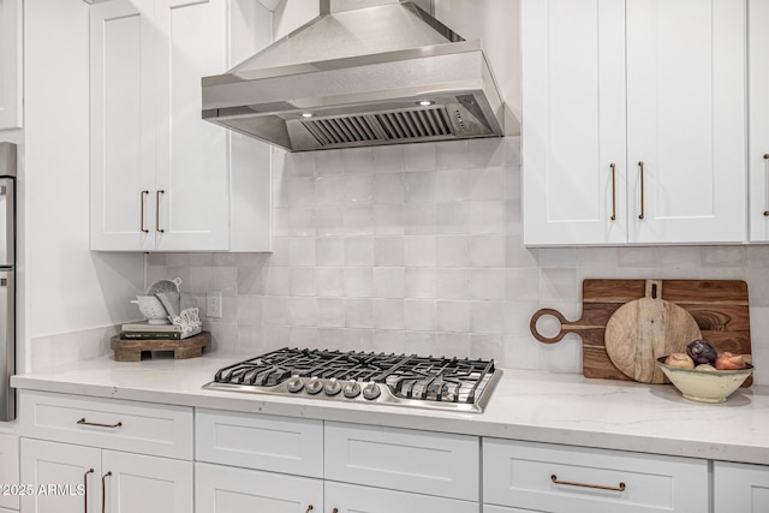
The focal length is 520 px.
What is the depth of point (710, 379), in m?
1.51
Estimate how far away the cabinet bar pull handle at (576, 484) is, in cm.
131.2
